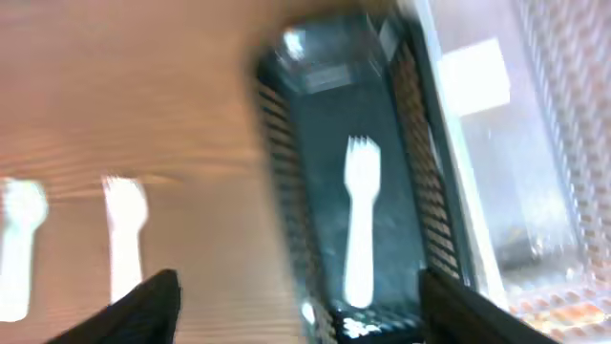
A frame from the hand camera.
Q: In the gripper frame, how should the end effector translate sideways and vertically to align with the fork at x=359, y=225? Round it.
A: 5 cm right; 11 cm down.
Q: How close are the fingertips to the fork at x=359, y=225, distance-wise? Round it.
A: Approximately 21 cm.
